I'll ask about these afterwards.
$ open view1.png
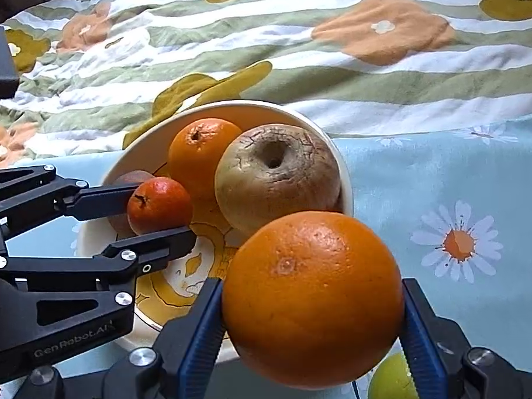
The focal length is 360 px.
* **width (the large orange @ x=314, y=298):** 5.1 centimeters
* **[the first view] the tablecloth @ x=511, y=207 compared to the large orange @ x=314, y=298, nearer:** The large orange
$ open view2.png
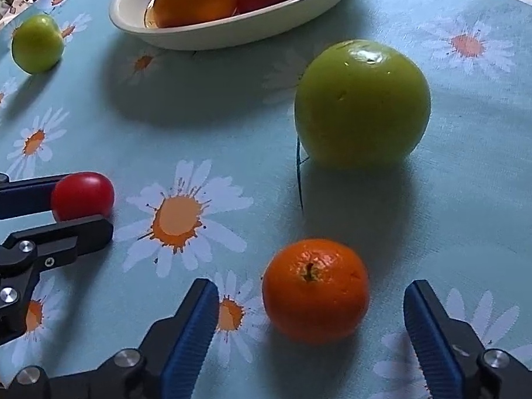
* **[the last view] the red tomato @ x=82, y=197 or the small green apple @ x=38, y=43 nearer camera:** The red tomato
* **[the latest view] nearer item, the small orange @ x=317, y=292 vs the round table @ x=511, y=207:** The small orange
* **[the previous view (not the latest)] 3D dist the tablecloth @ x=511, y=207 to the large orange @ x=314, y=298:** 20.2 centimeters
